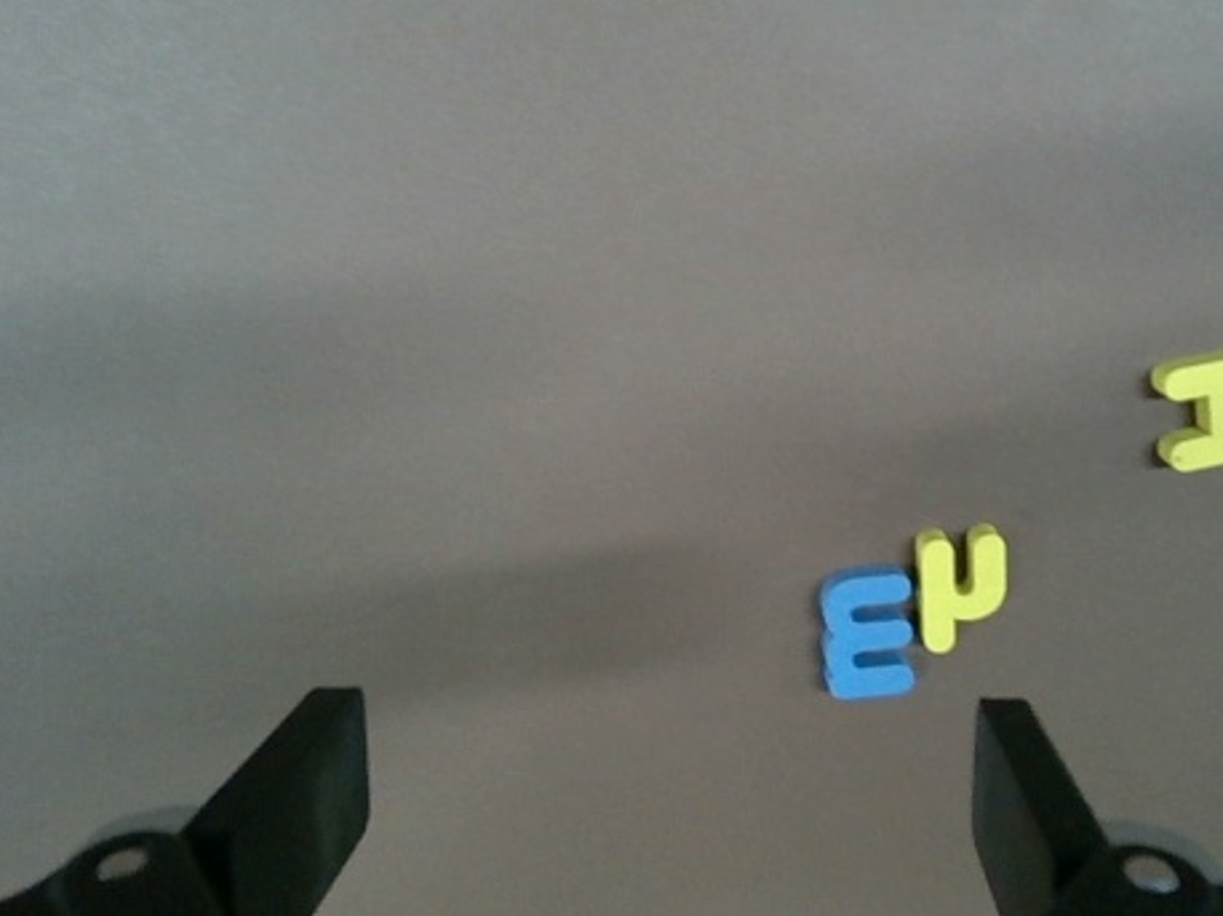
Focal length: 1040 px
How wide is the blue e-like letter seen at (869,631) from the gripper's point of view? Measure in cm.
It's about 2.4 centimetres across.
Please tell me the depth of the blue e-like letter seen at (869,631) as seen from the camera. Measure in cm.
Approximately 28.4 centimetres.
